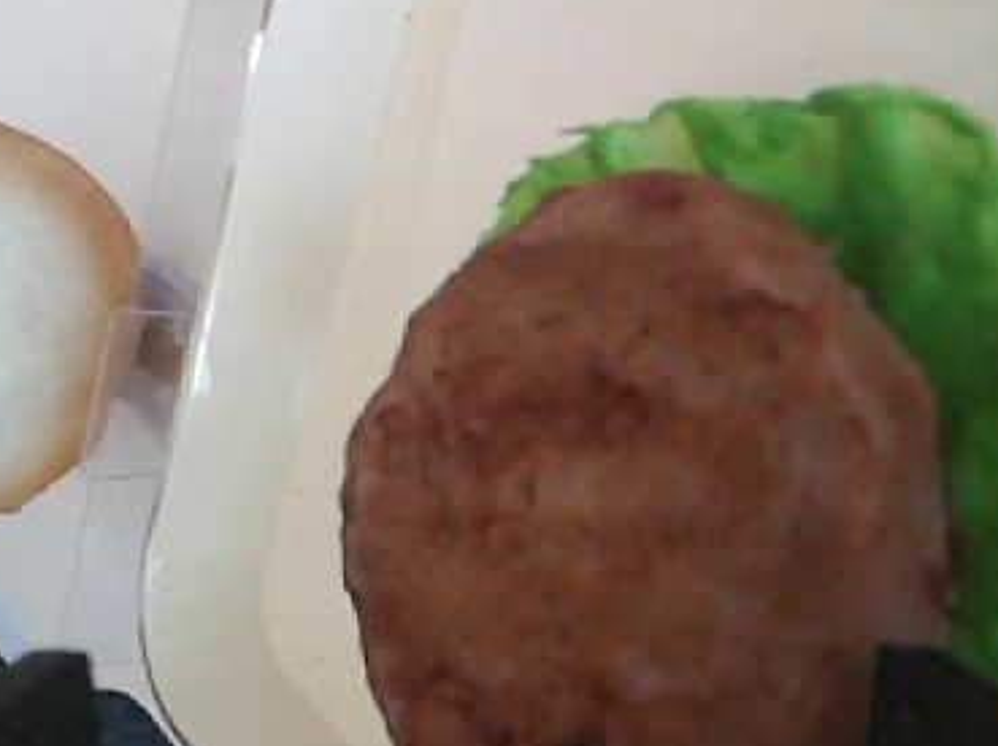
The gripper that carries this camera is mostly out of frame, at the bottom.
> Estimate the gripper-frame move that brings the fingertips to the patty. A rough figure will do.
right by 0.02 m, up by 0.02 m, forward by 0.02 m
